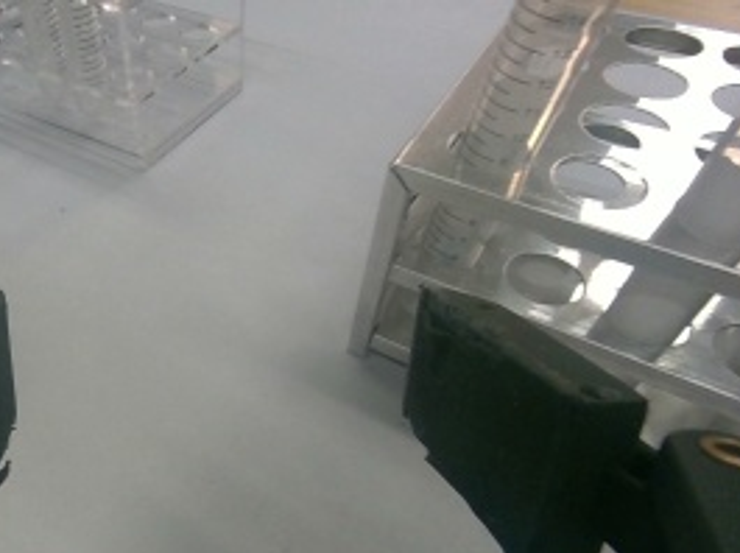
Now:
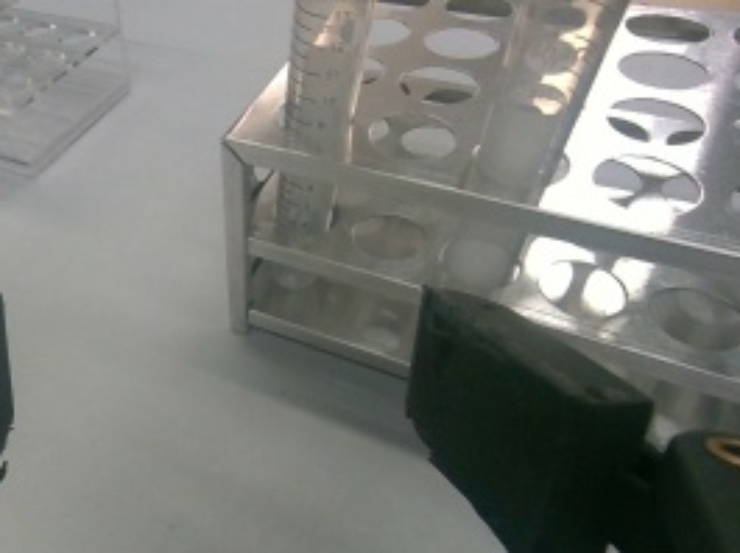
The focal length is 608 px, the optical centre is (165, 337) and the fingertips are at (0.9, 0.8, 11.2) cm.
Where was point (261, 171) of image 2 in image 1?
[415, 198]
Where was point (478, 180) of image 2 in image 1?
[671, 233]
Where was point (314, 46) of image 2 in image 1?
[519, 80]
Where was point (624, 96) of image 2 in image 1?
out of view
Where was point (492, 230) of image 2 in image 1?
[671, 286]
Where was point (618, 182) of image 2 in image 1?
out of view
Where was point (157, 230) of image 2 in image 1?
[271, 239]
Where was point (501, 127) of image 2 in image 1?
[708, 182]
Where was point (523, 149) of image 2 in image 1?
[732, 208]
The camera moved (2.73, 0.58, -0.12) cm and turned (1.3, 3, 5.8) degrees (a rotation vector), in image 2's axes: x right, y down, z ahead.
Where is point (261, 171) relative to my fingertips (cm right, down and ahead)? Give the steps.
In image 1: (415, 198)
Lens distortion: small
Without the rotation = (415, 198) rotated by (-1.3, -3, -5.8) degrees = (363, 193)
Parallax in x = 363 - 261 = 102 px
Pixels from centre = 363 - 165 = 198 px
Depth = (focal length * move right - pixels from centre * move ahead) / parallax = (608 * 2.73 - 198 * (-0.12)) / 102 = (1659.84 - (-23.76)) / 102 = 1683.6 / 102 = 16.5 cm
Right of the camera = (x - centre x) * depth / focal length = (261 - 165) * 16.5 / 608 = 2.6 cm
Down from the camera = (y - centre y) * depth / focal length = (171 - 337) * 16.5 / 608 = -4.5 cm
From the fingertips = (right, down, depth) - fingertips = (2.6, -4.5, 16.5) - (0.9, 0.8, 11.2) = (1.7, -5.3, 5.3) cm
Would closing now pinch that exact spot? no
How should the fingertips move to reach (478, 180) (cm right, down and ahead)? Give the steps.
In image 1: (671, 233)
Lens distortion: small
Without the rotation = (671, 233) rotated by (-1.3, -3, -5.8) degrees = (606, 204)
Parallax in x = 606 - 478 = 128 px
Pixels from centre = 606 - 165 = 441 px
Depth = (focal length * move right - pixels from centre * move ahead) / parallax = (608 * 2.73 - 441 * (-0.12)) / 128 = (1659.84 - (-52.92)) / 128 = 1712.76 / 128 = 13.4 cm
Right of the camera = (x - centre x) * depth / focal length = (478 - 165) * 13.4 / 608 = 6.9 cm
Down from the camera = (y - centre y) * depth / focal length = (180 - 337) * 13.4 / 608 = -3.5 cm
From the fingertips = (right, down, depth) - fingertips = (6.9, -3.5, 13.4) - (0.9, 0.8, 11.2) = (6.0, -4.3, 2.2) cm
Would closing now pinch that exact spot? no
